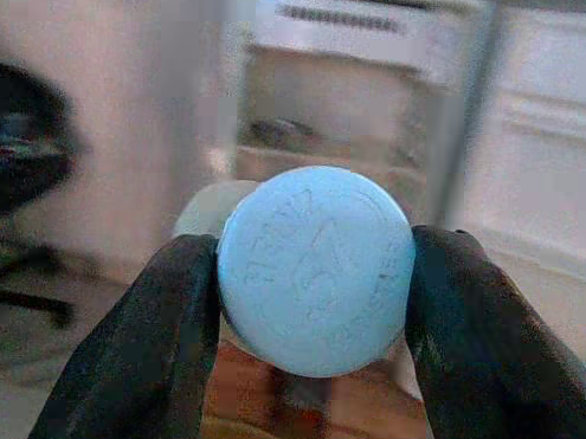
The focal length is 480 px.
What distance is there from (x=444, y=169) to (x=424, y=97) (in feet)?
0.574

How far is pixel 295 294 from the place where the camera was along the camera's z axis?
0.089 metres

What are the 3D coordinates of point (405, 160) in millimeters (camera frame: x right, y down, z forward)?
(216, -114, 926)

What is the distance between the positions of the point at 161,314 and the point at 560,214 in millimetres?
695

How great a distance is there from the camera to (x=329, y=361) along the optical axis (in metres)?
0.089

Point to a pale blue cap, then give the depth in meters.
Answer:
(316,269), 0.089 meters

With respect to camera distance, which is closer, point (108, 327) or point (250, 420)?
point (108, 327)

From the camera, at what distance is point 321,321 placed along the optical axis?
8.9cm

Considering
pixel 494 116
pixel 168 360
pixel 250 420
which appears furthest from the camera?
pixel 250 420

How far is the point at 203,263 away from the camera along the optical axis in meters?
0.088

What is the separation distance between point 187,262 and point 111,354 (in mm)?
26

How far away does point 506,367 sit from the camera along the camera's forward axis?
62 millimetres

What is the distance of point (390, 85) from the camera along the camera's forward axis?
1.021 metres

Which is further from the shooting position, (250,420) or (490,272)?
(250,420)

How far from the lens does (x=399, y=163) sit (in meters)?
0.939

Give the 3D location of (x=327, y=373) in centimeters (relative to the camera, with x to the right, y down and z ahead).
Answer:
(0.6, 2.9, 8.9)

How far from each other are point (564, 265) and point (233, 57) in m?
0.616

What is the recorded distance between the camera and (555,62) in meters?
0.601
